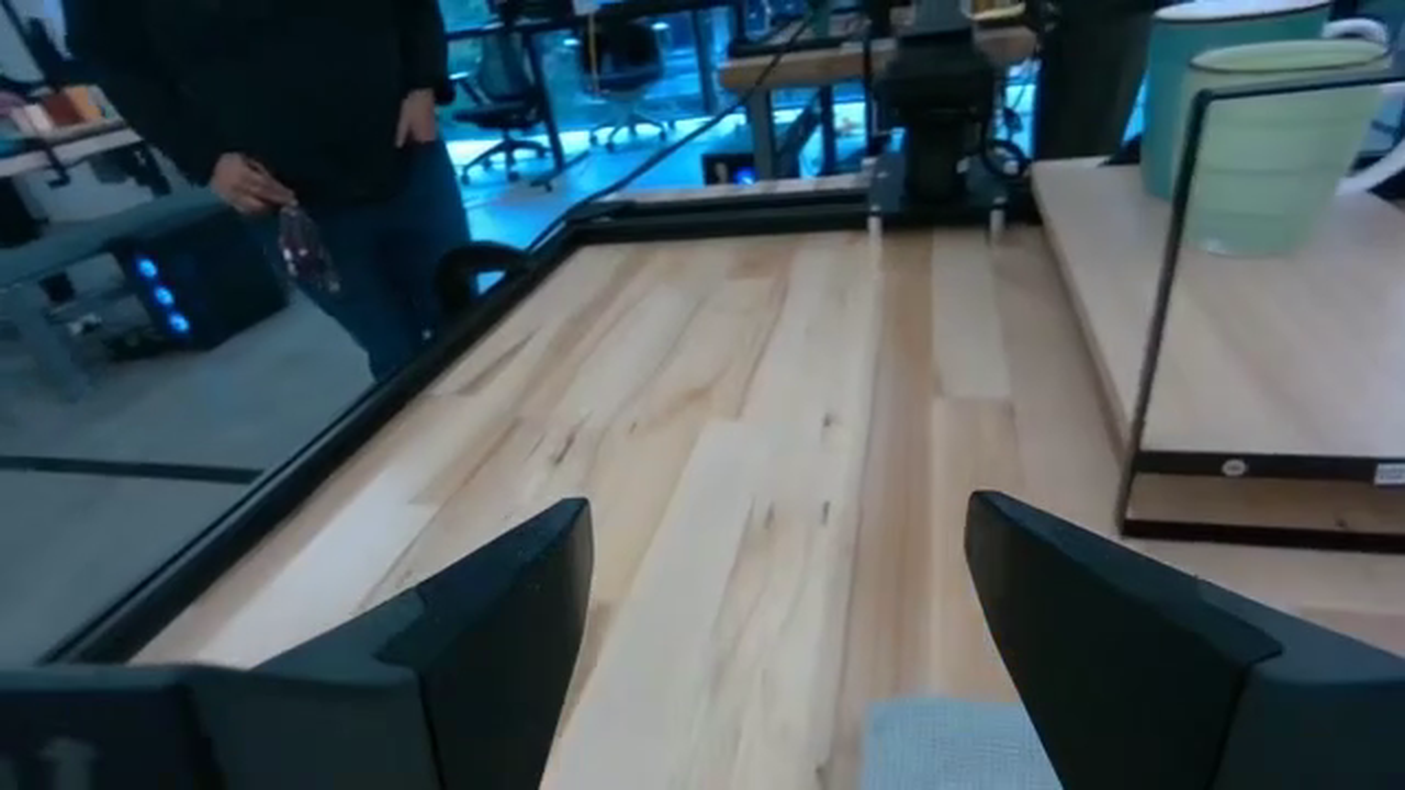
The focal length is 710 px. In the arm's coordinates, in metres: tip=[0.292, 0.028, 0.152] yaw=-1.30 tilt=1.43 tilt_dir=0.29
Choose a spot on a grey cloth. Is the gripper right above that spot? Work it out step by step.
Grey cloth: pixel (945, 745)
Where the gripper would land: below the picture
Error right in the picture ~ 0.046 m
Error up in the picture ~ 0.055 m
Picture right, in the arm's axes = (cos(yaw), sin(yaw)) = (cos(-1.30), sin(-1.30)) = (0.267, -0.964)
Picture up, in the arm's axes = (-sin(yaw), cos(yaw)) = (0.964, 0.267)
Move = error right * picture right + error up * picture up = 0.046 * (0.267, -0.964) + 0.055 * (0.964, 0.267) = (0.065, -0.030) m
Target = tip + move = (0.292, 0.028) + (0.065, -0.030) = (0.357, -0.002) m
Distance to move = sqrt(0.065**2 + (-0.030)**2) = 0.072 m
Lined up (within 0.02 m)? 0.072 >= 0.02, so no
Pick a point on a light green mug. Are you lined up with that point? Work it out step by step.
Light green mug: pixel (1280, 141)
Where the gripper would land: below the picture
Error right in the picture ~ 0.288 m
Error up in the picture ~ 0.302 m
Picture right, in the arm's axes = (cos(yaw), sin(yaw)) = (cos(-1.30), sin(-1.30)) = (0.267, -0.964)
Picture up, in the arm's axes = (-sin(yaw), cos(yaw)) = (0.964, 0.267)
Move = error right * picture right + error up * picture up = 0.288 * (0.267, -0.964) + 0.302 * (0.964, 0.267) = (0.368, -0.197) m
Target = tip + move = (0.292, 0.028) + (0.368, -0.197) = (0.660, -0.169) m
Distance to move = sqrt(0.368**2 + (-0.197)**2) = 0.417 m
Lined up (within 0.02 m)? 0.417 >= 0.02, so no
